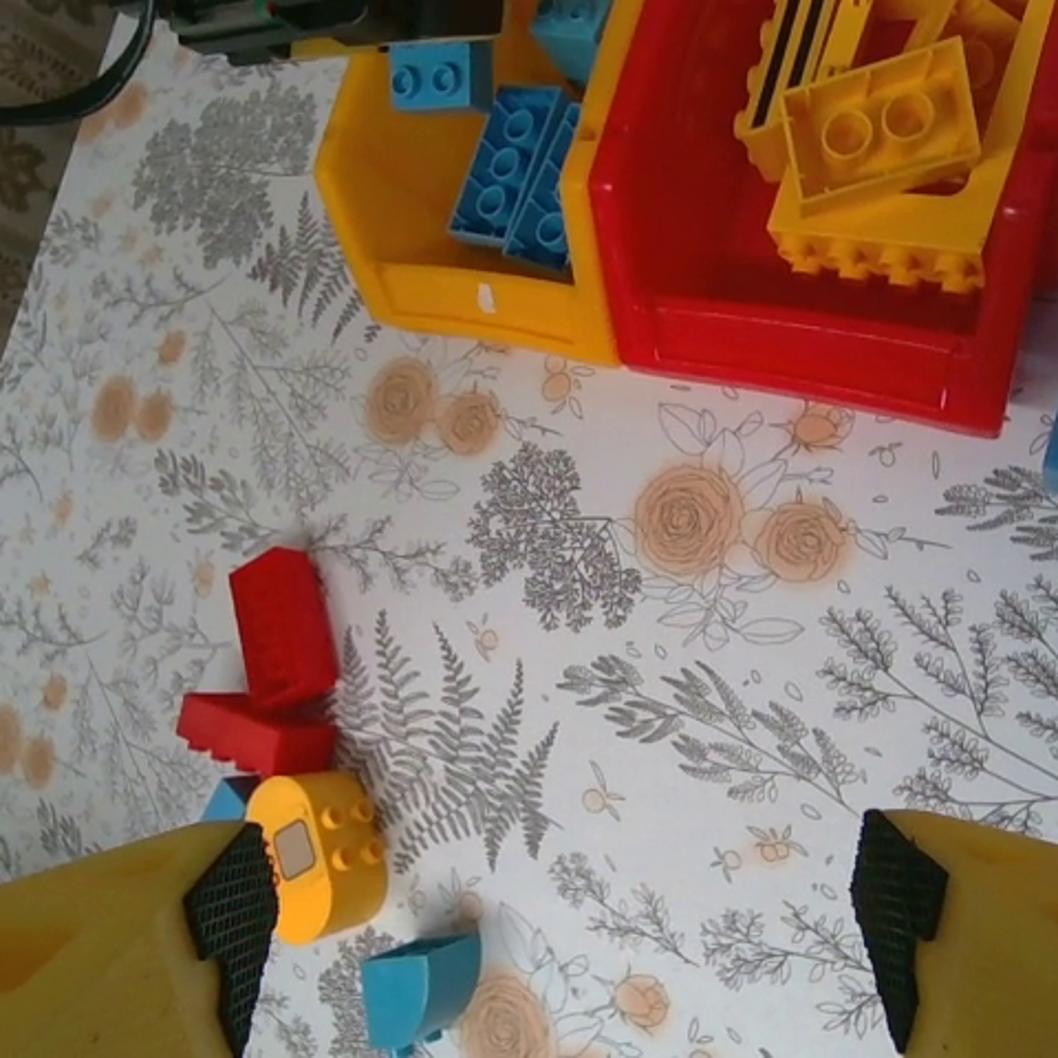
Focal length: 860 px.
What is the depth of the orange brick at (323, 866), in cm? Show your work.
True span: about 5.9 cm
Edges: (301, 777), (340, 931)
Span in the image = sqrt((340 - 301)^2 + (931 - 777)^2) = 159 px
Depth = focal length * true span / span in the image = 860 * 5.9 / 159 = 31.9 cm
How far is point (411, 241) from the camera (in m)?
0.35
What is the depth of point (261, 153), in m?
0.46
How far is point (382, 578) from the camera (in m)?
0.37
